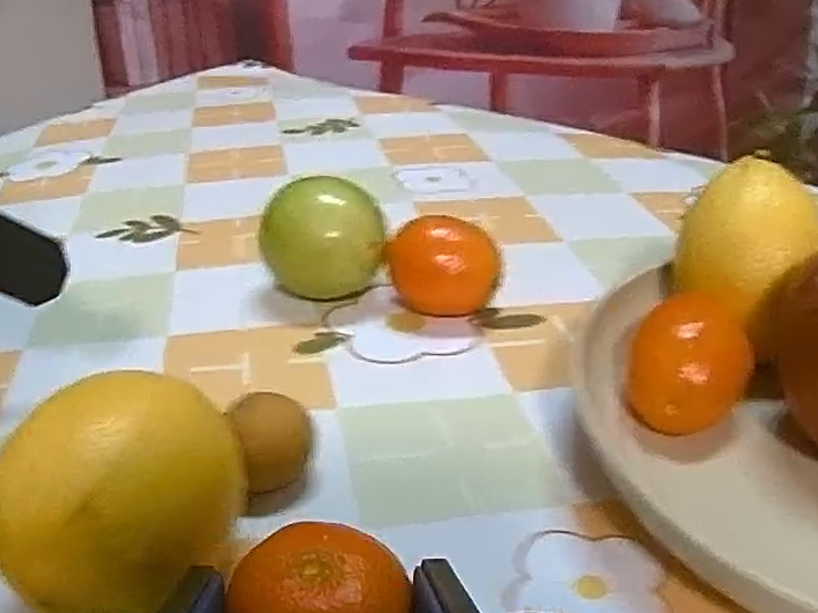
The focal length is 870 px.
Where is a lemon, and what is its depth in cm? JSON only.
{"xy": [116, 487], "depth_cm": 16.6}
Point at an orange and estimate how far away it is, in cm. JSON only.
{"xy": [315, 612], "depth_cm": 13.3}
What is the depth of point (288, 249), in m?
0.302
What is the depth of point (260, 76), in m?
0.658
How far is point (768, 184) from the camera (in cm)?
23.3
